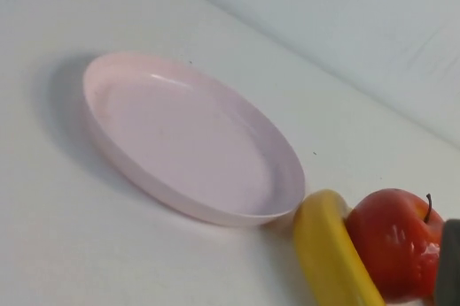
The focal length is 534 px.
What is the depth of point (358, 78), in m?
0.79
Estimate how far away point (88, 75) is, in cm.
39.0
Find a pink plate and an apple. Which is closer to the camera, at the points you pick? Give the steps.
Pink plate: at (190, 136), depth ≈ 42.2 cm
Apple: at (394, 241), depth ≈ 34.9 cm
Compare the depths: 34.9 < 42.2
Answer: apple
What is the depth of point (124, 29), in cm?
51.5
